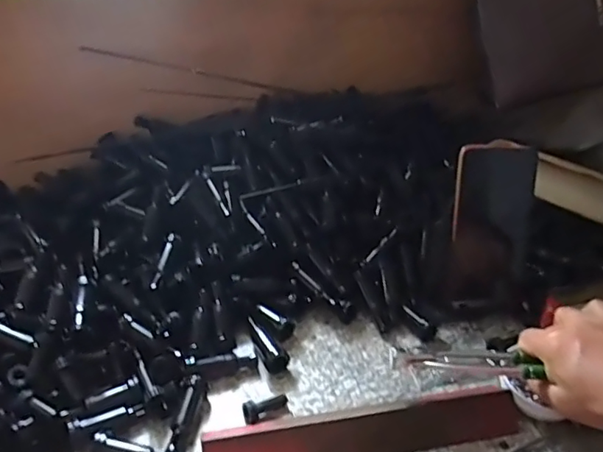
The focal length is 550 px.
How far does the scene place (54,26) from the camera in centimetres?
63.3

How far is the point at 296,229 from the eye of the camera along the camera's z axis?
610 mm

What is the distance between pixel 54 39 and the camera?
642 mm

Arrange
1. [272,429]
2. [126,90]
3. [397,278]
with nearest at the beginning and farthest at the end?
1. [272,429]
2. [397,278]
3. [126,90]

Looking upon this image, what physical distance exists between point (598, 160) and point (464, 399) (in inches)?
17.99

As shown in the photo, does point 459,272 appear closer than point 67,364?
No

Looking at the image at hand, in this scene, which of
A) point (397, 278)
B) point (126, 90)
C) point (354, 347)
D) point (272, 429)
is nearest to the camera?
point (272, 429)

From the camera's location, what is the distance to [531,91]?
63.9 cm

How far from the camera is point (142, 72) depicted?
0.686 meters

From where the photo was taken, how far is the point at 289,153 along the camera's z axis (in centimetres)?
65.5

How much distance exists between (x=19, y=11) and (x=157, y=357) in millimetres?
429

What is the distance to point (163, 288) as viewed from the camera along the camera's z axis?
21.34 inches

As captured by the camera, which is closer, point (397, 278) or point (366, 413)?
point (366, 413)

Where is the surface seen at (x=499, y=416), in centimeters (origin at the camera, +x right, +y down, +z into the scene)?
(17.1, 16.4, 48.2)

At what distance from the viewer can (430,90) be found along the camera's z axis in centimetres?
72.4

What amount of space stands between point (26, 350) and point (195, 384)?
0.493 ft

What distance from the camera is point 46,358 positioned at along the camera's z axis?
1.569ft

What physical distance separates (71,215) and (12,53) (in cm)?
21.1

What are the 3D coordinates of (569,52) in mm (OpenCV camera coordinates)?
(310, -201, 637)

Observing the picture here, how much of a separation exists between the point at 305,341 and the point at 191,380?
125mm

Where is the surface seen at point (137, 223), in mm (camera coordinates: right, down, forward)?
(-185, -3, 624)

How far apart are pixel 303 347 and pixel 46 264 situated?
0.265 meters

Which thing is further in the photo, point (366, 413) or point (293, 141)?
point (293, 141)
